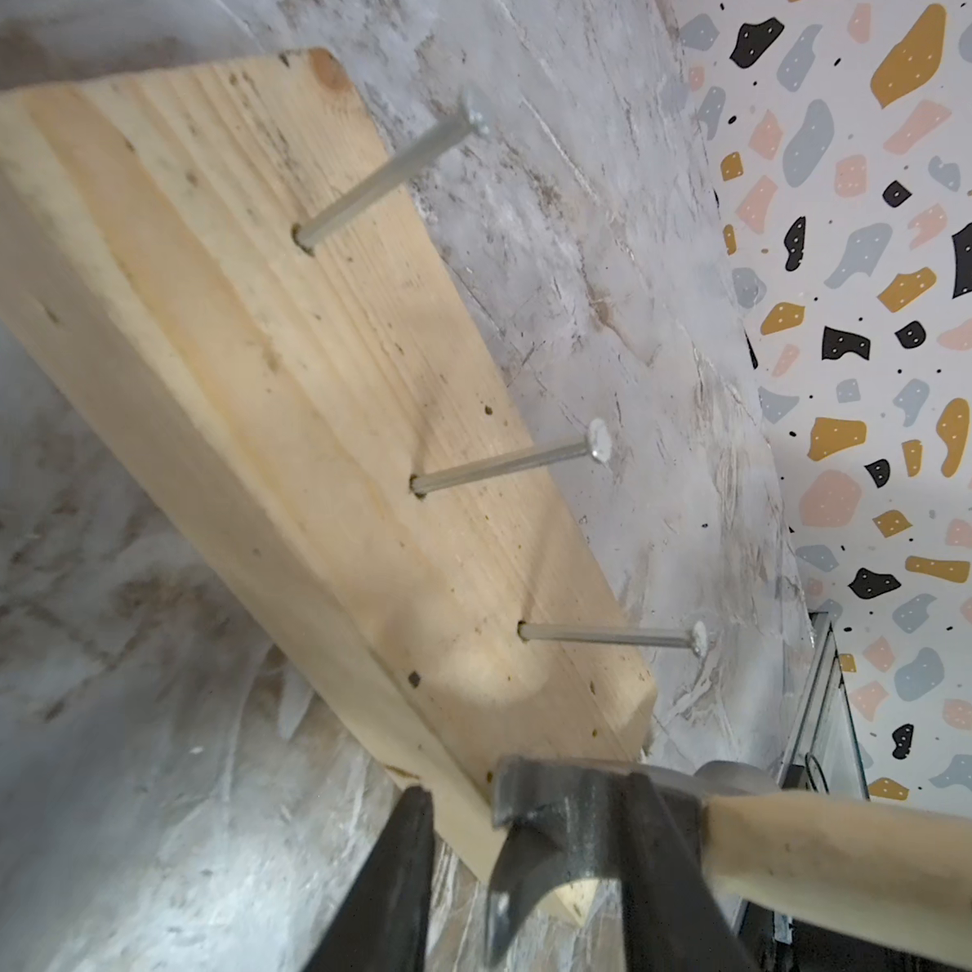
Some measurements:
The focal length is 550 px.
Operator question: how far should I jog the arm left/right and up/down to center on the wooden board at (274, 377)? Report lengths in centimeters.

4.2 cm to the left, then 6.2 cm up

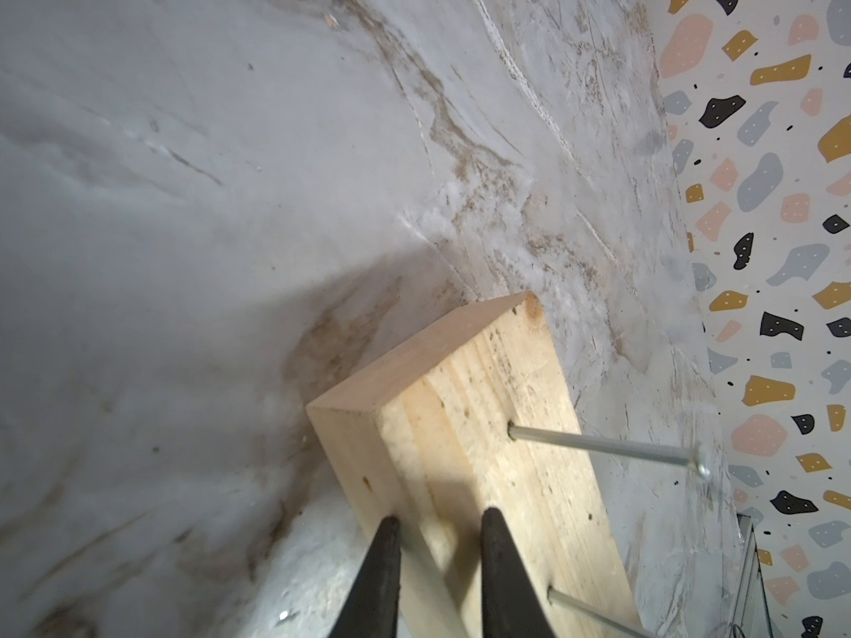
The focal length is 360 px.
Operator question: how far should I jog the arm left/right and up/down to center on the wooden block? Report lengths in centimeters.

0.0 cm to the right, then 2.4 cm up

